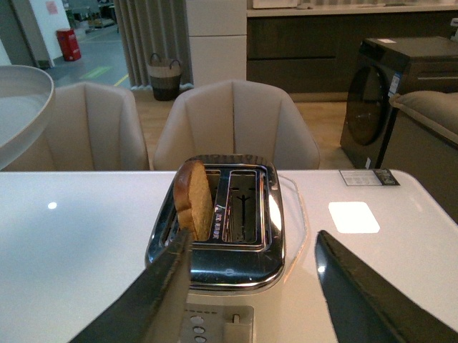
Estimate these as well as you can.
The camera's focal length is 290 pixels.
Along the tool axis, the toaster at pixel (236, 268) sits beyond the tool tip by 0.118 meters.
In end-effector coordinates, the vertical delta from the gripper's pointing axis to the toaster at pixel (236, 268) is 0.147 meters down.
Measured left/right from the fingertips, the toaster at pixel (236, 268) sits 0.001 meters left.
